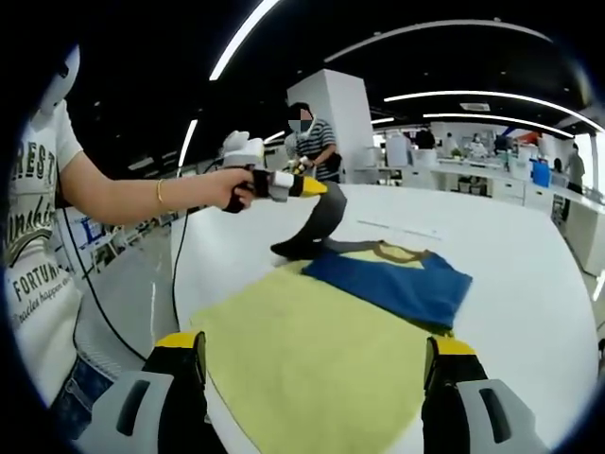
<question>Camera-to-blue garment at (x=391, y=282) range? Reply in plain English.</question>
<answer>I'd estimate 30.6 cm.</answer>
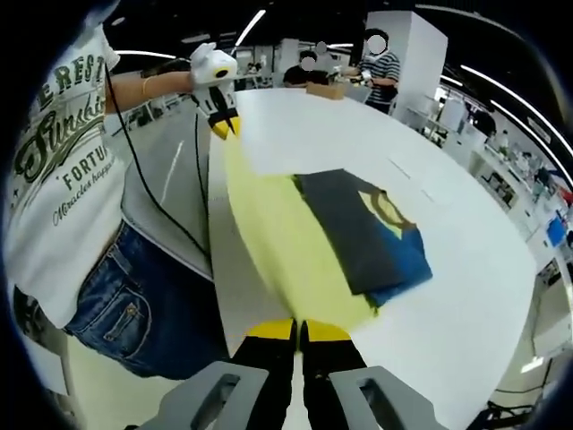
<question>Camera-to-dark blue folded garment at (x=368, y=229) range? Reply in plain English.</question>
<answer>I'd estimate 33.3 cm.</answer>
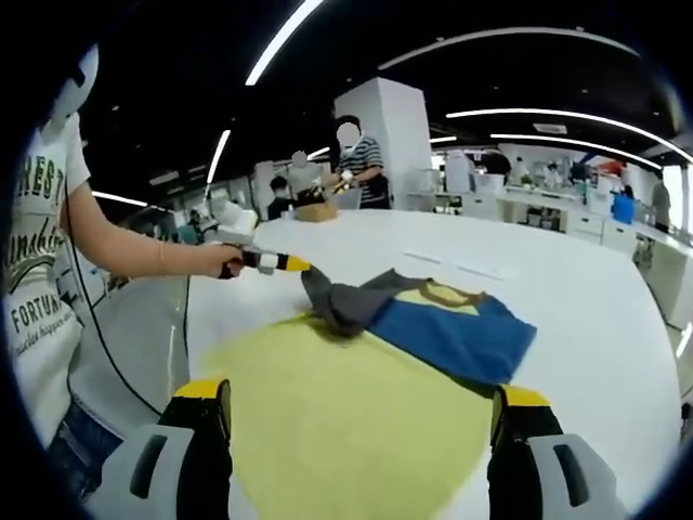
<question>Camera-to-grey sleeve at (x=338, y=301) range? Reply in plain English.</question>
<answer>I'd estimate 35.2 cm.</answer>
